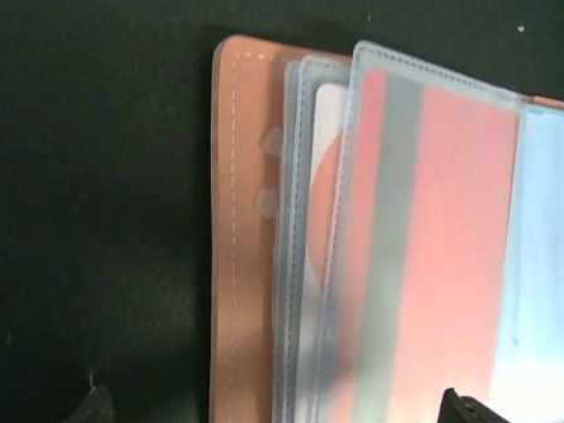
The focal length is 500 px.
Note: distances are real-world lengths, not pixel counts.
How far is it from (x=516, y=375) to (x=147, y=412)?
106mm

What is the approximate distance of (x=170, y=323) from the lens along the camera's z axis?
101 mm

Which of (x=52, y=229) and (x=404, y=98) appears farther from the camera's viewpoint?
(x=404, y=98)

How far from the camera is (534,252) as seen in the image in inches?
5.73

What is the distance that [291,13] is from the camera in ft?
0.38

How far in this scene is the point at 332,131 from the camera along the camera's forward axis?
0.11m

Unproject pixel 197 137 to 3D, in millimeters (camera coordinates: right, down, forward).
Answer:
(-18, -15, 104)

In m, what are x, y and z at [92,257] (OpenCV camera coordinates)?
(-0.036, 0.009, 0.094)

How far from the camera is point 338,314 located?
0.11m

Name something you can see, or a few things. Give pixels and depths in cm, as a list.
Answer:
- red credit card (424, 258): 12.2 cm

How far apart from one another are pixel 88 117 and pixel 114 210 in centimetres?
1.8

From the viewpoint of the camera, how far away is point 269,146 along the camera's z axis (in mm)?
106

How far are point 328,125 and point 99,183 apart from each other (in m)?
0.05

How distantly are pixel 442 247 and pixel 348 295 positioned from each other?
3.1 cm

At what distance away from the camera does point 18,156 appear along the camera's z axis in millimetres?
88

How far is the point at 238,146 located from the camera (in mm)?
102

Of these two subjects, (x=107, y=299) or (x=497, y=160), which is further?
(x=497, y=160)

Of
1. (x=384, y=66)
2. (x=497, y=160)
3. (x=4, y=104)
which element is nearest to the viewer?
(x=4, y=104)
